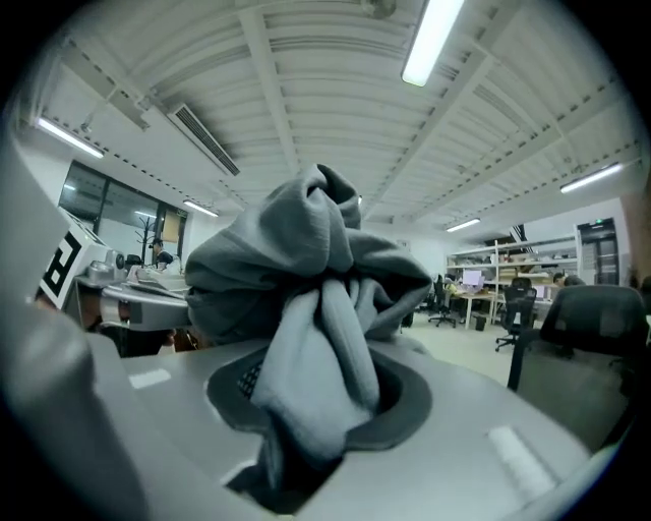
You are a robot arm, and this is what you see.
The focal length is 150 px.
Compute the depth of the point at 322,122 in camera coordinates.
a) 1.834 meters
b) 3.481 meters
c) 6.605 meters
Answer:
a
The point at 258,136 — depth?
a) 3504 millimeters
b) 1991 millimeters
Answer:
b
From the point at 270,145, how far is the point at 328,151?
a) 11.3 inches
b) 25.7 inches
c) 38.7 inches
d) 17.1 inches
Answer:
c
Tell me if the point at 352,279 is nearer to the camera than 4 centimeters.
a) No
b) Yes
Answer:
a
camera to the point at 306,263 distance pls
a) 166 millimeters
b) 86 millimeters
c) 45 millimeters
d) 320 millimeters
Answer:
b
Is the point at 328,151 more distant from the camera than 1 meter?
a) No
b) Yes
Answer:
b
